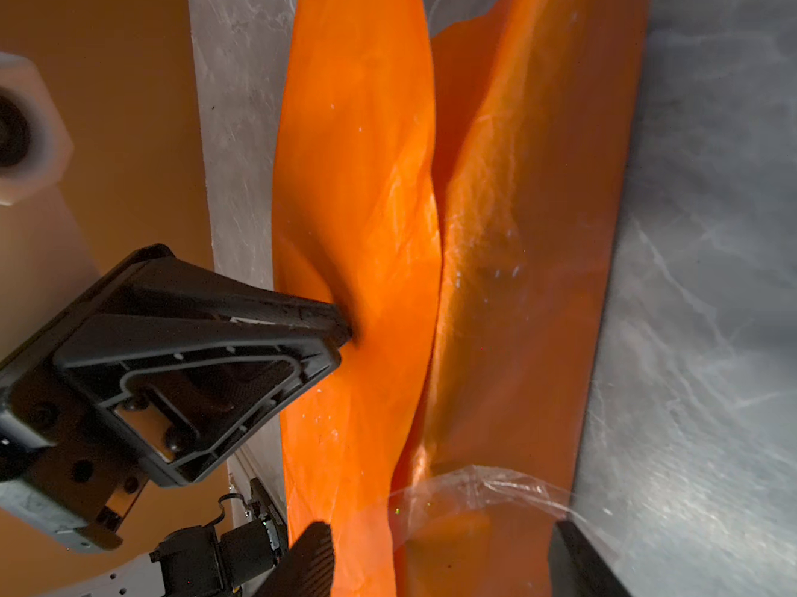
* **Own-frame vertical gripper shift toward the paper @ <362, 180>:** up
* **approach-axis distance from fingertips to the paper @ <362, 180>:** 0.065 m
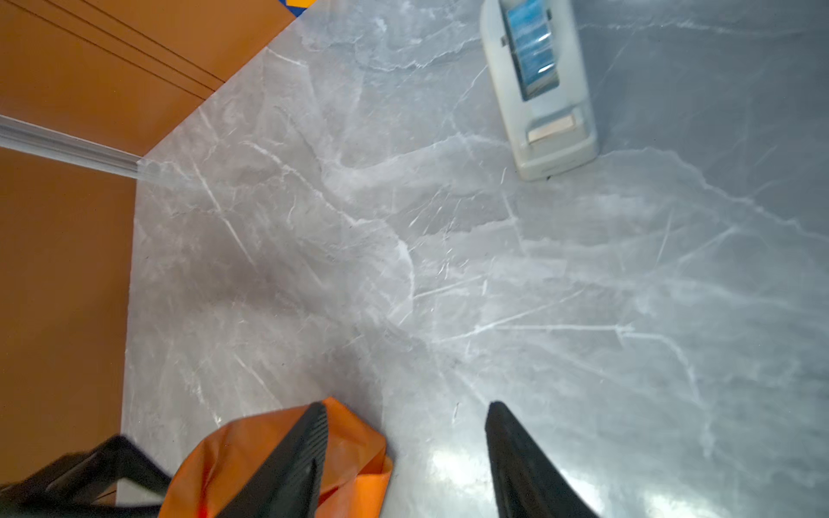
* **Own-frame vertical gripper shift toward the white tape dispenser @ <538, 85>:** up
* **approach-axis distance from fingertips to the white tape dispenser @ <538, 85>:** 0.154 m
